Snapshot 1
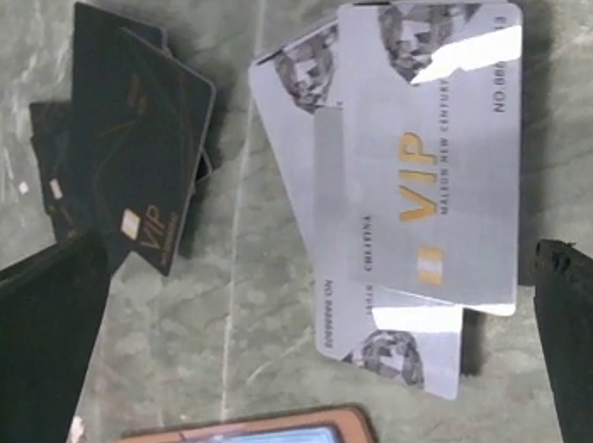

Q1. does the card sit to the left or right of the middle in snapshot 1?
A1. Right

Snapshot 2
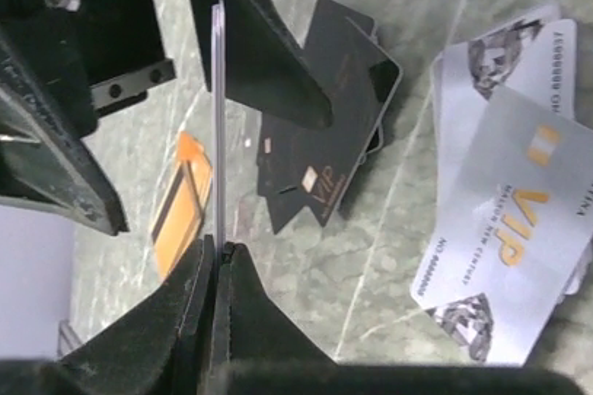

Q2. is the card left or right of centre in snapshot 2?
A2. Right

